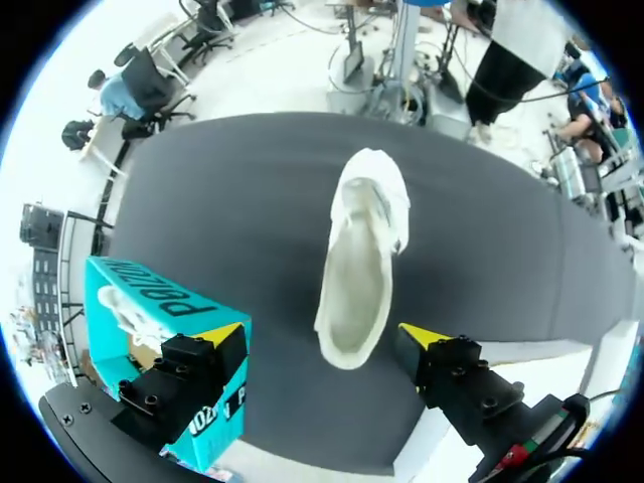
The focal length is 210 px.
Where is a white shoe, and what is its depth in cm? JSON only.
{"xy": [363, 253], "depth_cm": 21.1}
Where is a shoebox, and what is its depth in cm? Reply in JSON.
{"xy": [151, 313], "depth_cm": 18.5}
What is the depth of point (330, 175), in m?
0.330
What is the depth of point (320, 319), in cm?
21.4
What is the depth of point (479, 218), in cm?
28.3
